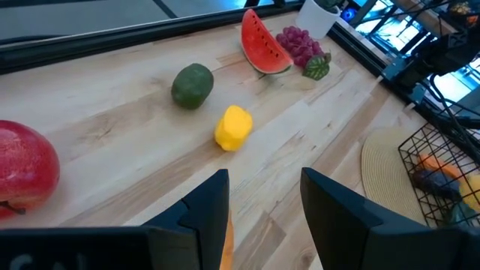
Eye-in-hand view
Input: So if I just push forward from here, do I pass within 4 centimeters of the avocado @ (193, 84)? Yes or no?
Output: No
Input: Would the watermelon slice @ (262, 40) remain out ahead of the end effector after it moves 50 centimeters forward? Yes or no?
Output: No
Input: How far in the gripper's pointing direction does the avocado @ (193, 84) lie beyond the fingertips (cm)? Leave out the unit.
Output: 23.5
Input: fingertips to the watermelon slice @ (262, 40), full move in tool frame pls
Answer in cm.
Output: 2.6 to the right; 7.1 up; 38.3 forward
